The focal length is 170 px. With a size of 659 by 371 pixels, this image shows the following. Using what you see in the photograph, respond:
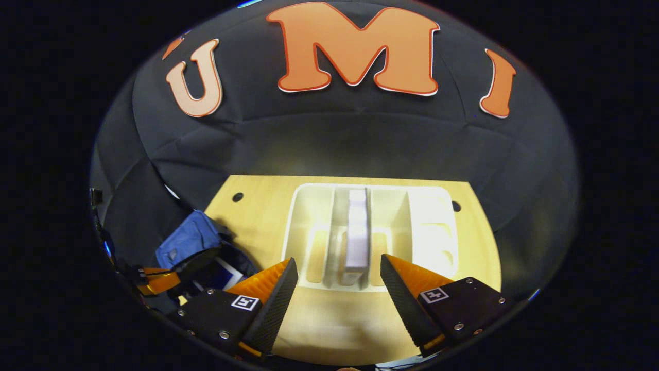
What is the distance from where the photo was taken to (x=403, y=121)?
0.341 meters

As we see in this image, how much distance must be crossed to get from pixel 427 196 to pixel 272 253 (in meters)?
0.438

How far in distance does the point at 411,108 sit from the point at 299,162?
1.295ft

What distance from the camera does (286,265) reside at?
0.424 feet

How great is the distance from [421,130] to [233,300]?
1.569 feet

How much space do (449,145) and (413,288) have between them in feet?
1.524

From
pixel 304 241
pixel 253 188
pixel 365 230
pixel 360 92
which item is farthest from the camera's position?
pixel 253 188

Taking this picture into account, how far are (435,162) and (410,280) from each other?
1.604 feet

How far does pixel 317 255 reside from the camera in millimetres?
407

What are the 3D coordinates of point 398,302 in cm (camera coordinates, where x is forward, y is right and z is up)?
(8.3, 4.8, -9.1)

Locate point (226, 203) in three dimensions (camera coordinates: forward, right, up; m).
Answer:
(0.577, -0.423, -0.063)

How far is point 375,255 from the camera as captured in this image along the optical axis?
0.388 meters

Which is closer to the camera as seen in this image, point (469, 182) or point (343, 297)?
point (343, 297)

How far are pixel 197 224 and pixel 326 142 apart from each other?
18.86 inches

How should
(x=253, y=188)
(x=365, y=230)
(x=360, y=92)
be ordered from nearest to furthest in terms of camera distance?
(x=365, y=230) → (x=360, y=92) → (x=253, y=188)

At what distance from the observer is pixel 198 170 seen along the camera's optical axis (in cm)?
51.6

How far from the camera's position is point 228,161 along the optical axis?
0.543m

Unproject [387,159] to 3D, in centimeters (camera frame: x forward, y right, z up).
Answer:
(48.0, 17.8, 10.4)

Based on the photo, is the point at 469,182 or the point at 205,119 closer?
the point at 205,119

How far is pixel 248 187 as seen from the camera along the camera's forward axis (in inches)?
24.76

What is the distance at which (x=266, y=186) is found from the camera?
0.625m

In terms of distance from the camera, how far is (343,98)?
0.313 m

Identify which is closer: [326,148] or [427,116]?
[427,116]
